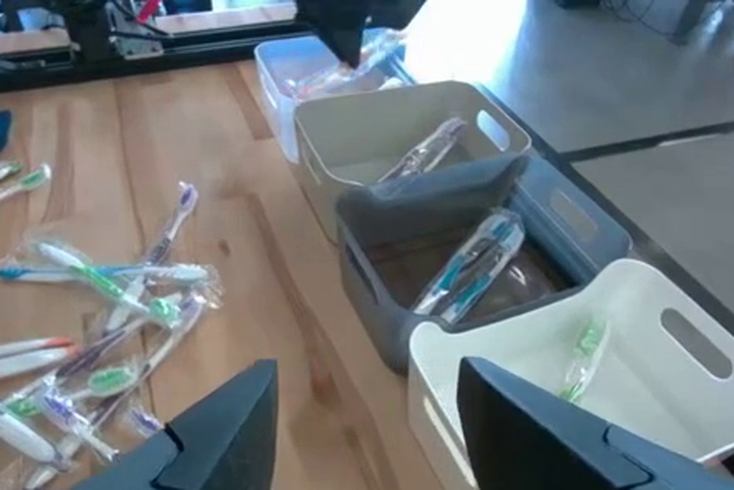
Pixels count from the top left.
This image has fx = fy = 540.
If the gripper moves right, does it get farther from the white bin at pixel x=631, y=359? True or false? False
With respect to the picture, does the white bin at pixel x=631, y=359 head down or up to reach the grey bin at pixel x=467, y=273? Up
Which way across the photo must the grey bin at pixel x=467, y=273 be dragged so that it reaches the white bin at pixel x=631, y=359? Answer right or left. Right
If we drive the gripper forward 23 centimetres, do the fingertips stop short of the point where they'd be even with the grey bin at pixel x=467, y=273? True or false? True
